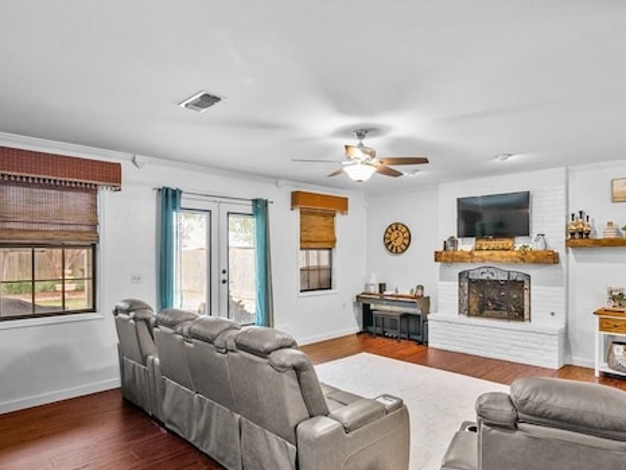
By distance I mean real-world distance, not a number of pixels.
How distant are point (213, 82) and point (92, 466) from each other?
2803mm

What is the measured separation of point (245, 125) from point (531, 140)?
112 inches

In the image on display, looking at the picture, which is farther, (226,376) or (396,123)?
(396,123)

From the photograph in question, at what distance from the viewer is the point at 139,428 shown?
139 inches

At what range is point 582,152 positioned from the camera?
4.41 m

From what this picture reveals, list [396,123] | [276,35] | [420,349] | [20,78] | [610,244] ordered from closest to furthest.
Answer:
[276,35], [20,78], [396,123], [610,244], [420,349]

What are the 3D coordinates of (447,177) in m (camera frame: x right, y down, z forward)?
(2.08, -0.88, 6.05)

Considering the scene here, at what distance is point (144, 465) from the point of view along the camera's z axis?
2.90m

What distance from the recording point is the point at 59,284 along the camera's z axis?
177 inches

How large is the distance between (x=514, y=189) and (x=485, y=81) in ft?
11.6

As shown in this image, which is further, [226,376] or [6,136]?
[6,136]

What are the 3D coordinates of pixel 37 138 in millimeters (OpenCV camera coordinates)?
(-2688, -940, 4268)

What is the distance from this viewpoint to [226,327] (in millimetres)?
2592

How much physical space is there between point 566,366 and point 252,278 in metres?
4.51

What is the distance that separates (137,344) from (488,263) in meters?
4.85

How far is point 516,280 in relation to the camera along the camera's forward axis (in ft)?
18.6

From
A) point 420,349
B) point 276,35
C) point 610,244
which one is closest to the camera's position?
point 276,35

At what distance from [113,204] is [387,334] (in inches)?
185

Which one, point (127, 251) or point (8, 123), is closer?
point (8, 123)

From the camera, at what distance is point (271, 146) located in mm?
4391

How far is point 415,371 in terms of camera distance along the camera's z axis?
16.1 feet

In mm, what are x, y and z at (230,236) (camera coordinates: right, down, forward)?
(-1148, 30, 5866)

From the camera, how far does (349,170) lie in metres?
3.71
